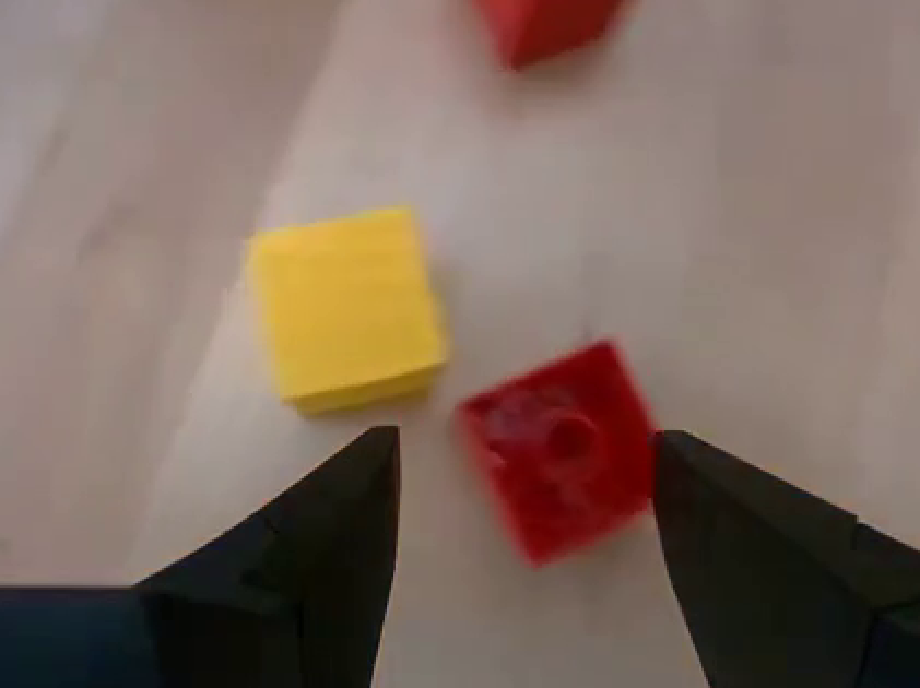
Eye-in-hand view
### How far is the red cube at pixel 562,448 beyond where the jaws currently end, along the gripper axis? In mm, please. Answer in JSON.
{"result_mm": 18}

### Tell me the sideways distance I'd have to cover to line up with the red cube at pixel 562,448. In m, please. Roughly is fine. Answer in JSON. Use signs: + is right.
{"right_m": 0.01}

